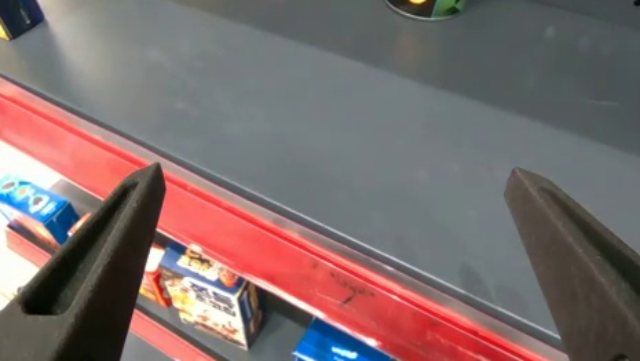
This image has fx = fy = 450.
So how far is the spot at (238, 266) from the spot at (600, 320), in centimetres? 22.9 cm
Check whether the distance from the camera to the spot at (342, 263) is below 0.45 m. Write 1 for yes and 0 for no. 1
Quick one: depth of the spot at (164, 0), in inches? 16.0 in
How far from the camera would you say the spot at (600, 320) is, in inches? 3.5 in
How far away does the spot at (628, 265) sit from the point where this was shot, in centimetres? 9.1 cm
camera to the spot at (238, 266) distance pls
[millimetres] 288 mm
